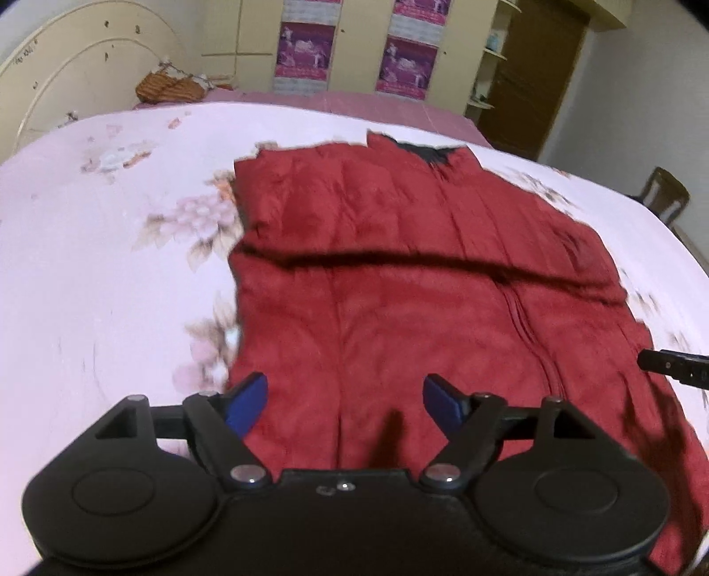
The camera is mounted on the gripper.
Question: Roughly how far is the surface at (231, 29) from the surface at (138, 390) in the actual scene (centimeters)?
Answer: Straight line: 253.8 cm.

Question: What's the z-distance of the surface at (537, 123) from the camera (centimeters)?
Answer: Maybe 257.2 cm.

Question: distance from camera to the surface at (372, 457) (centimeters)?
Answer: Estimated at 15.6 cm.

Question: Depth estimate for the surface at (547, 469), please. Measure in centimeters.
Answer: Close to 5.6 cm.

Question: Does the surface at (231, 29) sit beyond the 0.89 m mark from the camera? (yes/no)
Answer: Yes

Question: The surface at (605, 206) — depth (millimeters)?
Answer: Somewhere near 580 mm.

